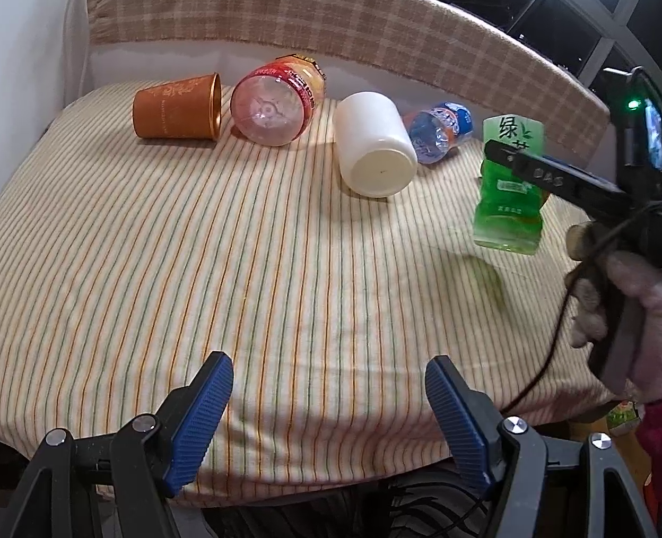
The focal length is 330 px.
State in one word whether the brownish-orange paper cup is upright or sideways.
Sideways
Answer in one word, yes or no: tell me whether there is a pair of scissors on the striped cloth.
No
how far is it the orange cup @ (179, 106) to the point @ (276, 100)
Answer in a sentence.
The real-world distance between the orange cup @ (179, 106) and the point @ (276, 100) is approximately 91 mm.
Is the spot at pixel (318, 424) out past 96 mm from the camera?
Yes.
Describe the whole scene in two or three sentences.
Several containers, including an orange-brown cup, a white container and some plastic bottles, sit along the far side of a surface covered with striped cloth. On the right, a gloved hand holds a black gripper device by a green-tinted bottle. Two black gripper fingers with blue ridged pads reach in from the bottom of the view.
